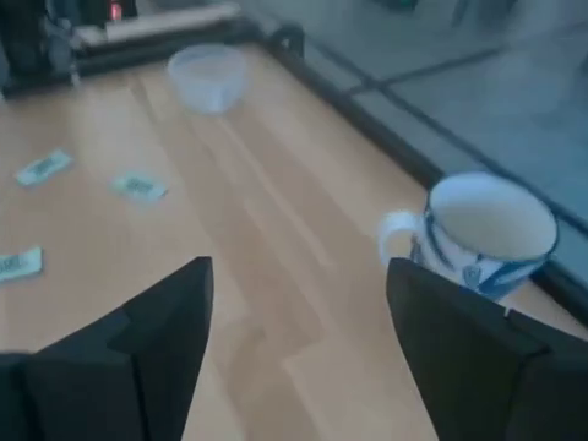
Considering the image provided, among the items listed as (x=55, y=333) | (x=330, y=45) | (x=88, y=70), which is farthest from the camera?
(x=330, y=45)

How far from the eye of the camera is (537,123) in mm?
2425

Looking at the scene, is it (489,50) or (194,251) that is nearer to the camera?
(194,251)

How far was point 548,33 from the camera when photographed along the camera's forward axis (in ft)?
10.528

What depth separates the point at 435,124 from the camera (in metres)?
2.369

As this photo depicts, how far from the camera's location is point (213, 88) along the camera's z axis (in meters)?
0.514

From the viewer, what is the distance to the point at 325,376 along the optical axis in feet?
1.004

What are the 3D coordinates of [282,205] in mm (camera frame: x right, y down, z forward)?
(-14, -17, 433)

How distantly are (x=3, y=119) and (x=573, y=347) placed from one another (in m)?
0.645

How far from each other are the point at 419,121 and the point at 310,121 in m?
2.002

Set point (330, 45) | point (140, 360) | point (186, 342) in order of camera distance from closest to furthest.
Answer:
point (140, 360) < point (186, 342) < point (330, 45)

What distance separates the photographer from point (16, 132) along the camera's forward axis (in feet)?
1.605

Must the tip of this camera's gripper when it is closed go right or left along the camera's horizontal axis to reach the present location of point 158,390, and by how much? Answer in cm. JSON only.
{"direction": "left", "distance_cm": 2.6}

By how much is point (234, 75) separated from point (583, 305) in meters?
0.448

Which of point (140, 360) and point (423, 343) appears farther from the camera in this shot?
point (423, 343)

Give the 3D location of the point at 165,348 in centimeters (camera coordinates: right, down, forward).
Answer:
(-2.3, 2.3, 7.0)

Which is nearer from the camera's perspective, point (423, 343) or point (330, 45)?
point (423, 343)

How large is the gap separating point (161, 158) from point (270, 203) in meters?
0.152

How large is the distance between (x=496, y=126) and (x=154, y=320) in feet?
8.703

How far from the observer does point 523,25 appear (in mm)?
3258

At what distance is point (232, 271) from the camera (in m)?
0.367

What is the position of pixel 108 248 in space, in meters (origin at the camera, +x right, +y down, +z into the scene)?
(-0.181, 0.027, 0.373)

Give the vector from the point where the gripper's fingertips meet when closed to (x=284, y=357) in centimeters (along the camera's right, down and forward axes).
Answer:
(-1.0, 8.9, 20.4)

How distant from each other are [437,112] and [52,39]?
91.00 inches

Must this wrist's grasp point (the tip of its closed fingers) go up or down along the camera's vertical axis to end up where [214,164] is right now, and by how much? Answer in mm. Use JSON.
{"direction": "up", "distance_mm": 85}

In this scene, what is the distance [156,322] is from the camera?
0.069 metres

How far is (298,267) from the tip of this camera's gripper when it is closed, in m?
0.268
